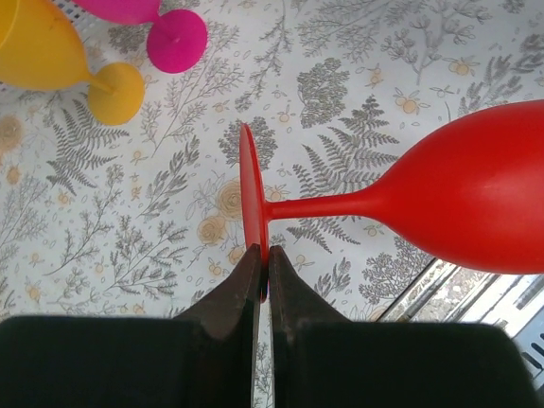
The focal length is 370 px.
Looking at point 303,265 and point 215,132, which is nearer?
point 303,265

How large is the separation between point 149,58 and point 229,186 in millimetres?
179

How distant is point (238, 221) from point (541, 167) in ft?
0.919

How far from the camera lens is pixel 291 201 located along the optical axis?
0.158 metres

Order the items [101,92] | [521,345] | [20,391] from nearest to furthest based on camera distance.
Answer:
[20,391], [521,345], [101,92]

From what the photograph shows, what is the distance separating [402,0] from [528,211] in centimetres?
30.4

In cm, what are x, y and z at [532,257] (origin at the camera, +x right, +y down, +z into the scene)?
(10.3, 2.1, 14.5)

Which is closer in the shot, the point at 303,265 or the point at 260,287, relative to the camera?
the point at 260,287

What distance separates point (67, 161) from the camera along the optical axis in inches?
17.02

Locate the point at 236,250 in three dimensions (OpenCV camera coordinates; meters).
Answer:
(-0.036, 0.047, 0.377)

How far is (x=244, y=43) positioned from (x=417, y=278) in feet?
0.975

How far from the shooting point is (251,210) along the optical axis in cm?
15.3

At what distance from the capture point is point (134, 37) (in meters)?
0.426

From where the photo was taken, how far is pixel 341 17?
373 millimetres

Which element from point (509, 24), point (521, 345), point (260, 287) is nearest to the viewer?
point (260, 287)

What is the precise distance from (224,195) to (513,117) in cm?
28.0

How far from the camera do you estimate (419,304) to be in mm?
336

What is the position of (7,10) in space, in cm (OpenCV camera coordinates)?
(-22.3, -16.3, 30.6)

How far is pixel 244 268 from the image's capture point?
113 millimetres

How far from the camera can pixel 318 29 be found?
37.8 cm

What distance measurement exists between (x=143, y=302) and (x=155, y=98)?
0.226 meters

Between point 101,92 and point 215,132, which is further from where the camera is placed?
point 101,92

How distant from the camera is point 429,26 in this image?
1.159ft
